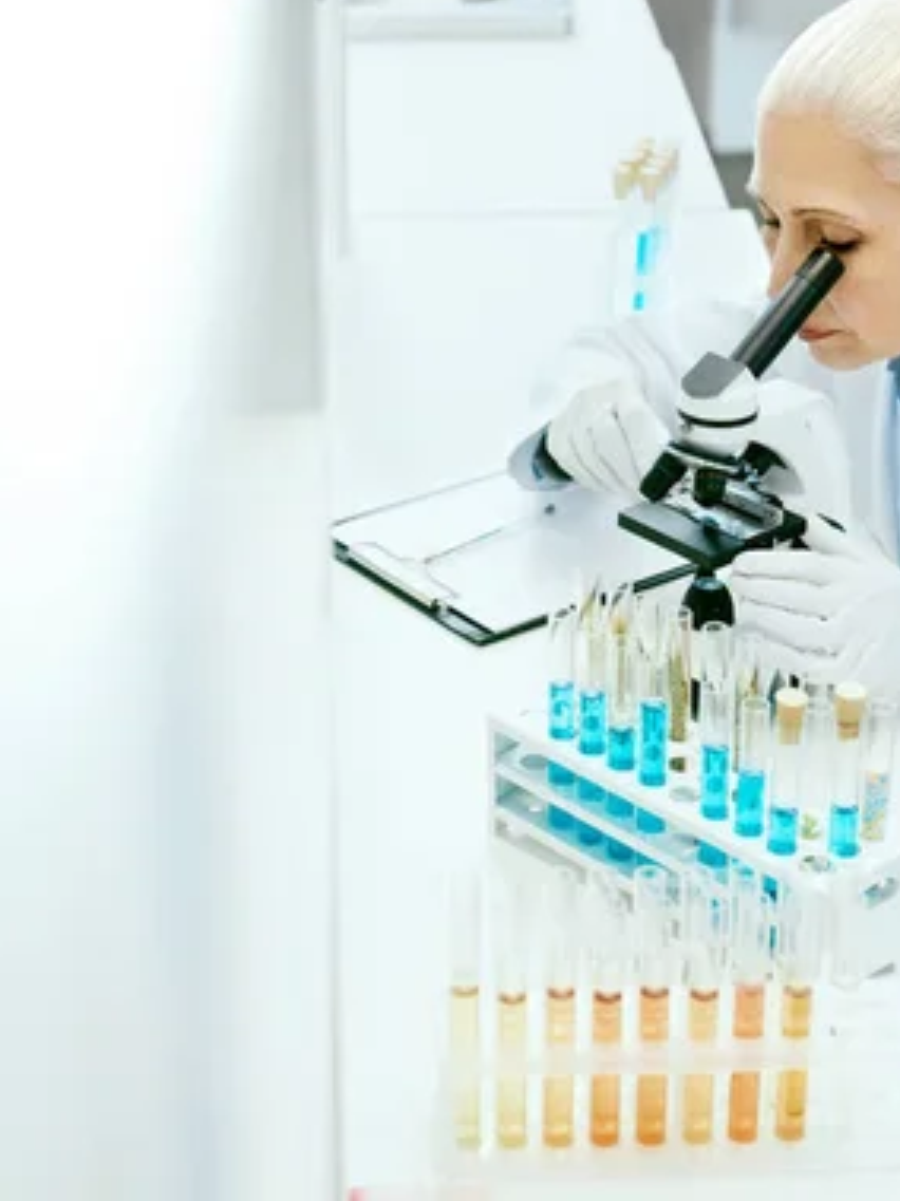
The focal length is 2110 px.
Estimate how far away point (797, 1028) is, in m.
1.480
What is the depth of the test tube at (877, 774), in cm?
161.1
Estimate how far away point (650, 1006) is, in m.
1.457
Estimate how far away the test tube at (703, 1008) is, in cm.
147.6
